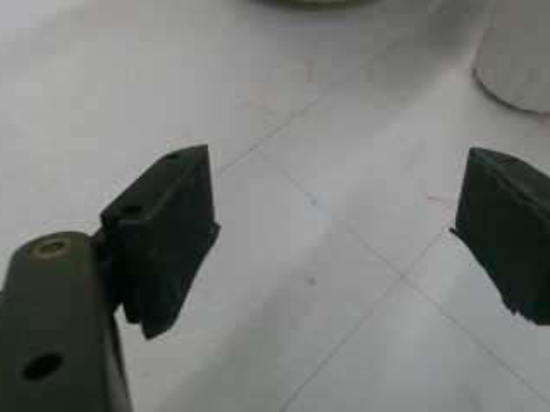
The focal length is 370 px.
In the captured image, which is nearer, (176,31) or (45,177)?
(45,177)

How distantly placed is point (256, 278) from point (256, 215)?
2.9cm

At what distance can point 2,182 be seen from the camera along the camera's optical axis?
0.184 metres

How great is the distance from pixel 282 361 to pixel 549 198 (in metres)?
0.102

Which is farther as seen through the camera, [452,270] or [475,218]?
[452,270]

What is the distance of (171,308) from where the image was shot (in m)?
0.087

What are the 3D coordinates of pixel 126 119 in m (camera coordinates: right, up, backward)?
(-0.076, 0.045, -0.200)

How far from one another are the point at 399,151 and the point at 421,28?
97mm

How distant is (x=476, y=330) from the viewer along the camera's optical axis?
13.5 cm

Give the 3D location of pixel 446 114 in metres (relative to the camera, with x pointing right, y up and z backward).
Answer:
(0.090, 0.048, -0.188)

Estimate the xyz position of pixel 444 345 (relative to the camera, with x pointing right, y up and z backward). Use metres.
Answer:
(0.063, -0.053, -0.134)

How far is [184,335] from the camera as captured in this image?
5.66 inches

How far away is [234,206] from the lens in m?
0.170

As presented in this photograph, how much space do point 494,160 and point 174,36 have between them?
202mm

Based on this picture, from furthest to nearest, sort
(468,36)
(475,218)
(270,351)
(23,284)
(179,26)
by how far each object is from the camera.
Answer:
1. (179,26)
2. (468,36)
3. (270,351)
4. (475,218)
5. (23,284)

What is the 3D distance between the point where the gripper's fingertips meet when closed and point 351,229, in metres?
0.058

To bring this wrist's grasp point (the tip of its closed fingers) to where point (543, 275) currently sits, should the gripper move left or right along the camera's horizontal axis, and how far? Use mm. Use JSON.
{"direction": "right", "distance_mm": 40}

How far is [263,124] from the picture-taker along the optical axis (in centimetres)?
19.2

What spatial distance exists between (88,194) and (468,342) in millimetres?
173

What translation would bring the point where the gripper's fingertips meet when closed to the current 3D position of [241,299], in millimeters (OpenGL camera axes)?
(-28, -41, -42)

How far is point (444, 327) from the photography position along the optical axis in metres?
0.137

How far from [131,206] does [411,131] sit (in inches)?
5.82

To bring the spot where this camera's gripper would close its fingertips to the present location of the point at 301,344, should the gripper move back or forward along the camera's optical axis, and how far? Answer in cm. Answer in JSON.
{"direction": "forward", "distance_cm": 3.2}

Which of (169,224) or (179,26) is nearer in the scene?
(169,224)

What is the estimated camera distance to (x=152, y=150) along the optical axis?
0.188 meters

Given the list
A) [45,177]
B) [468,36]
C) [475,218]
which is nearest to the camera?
[475,218]

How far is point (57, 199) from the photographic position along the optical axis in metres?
0.177
